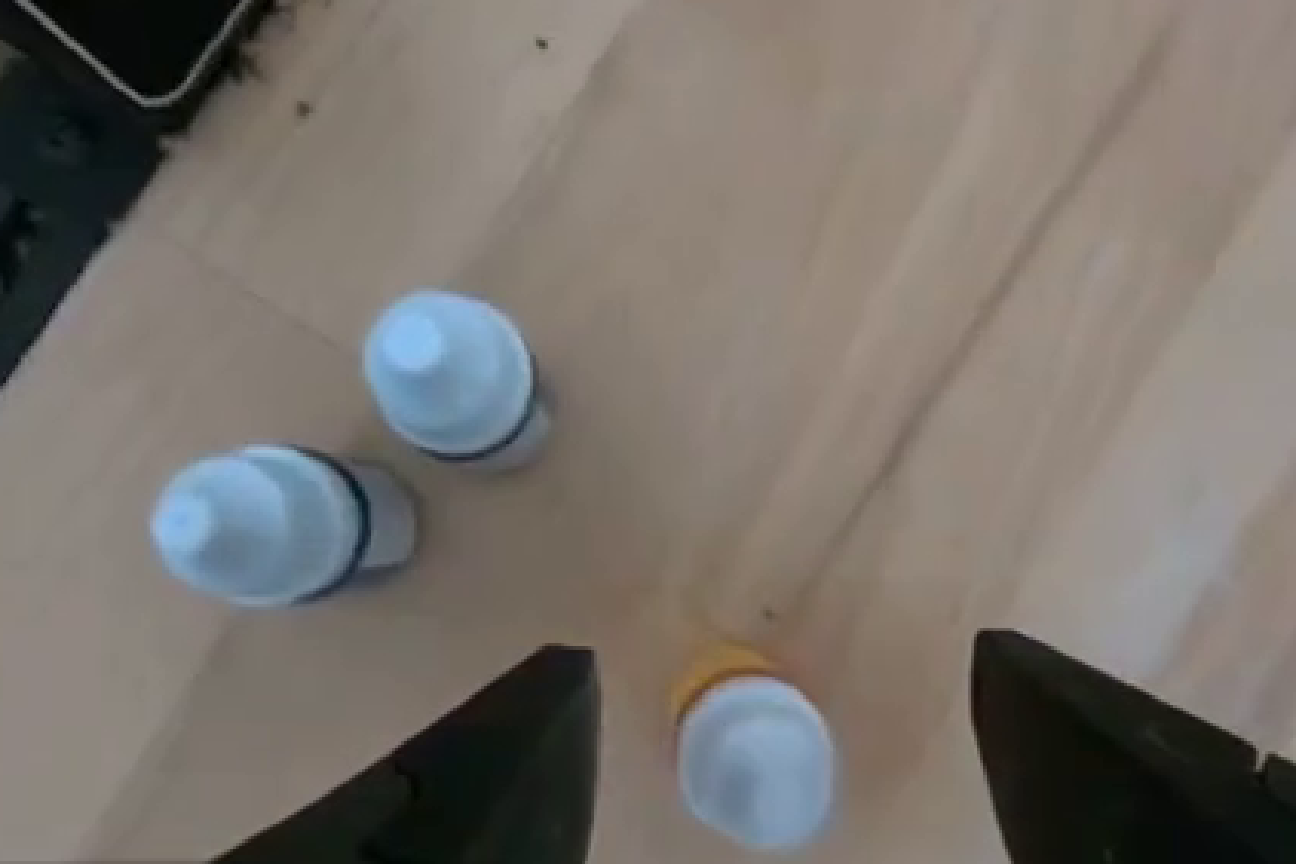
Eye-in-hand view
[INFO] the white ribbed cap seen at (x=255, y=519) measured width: 1.6 cm
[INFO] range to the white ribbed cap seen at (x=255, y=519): 9.6 cm
